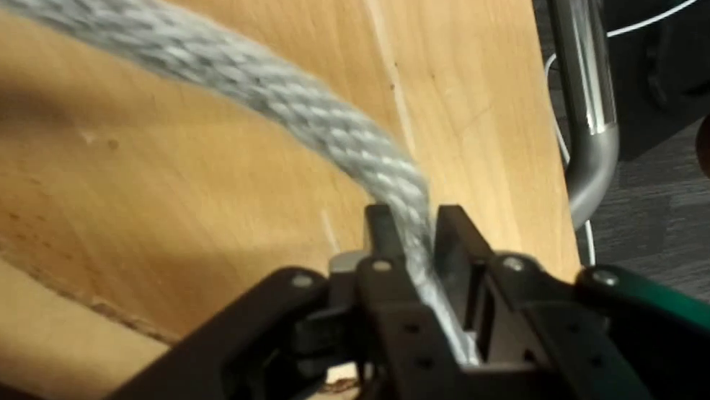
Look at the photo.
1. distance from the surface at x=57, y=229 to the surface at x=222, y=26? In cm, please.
9 centimetres
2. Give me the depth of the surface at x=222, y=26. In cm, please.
18 centimetres
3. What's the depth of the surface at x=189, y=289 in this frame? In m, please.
0.20 metres
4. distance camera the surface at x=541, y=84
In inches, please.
10 inches
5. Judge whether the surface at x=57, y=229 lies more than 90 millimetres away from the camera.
yes
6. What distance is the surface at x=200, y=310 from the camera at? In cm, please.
20 centimetres
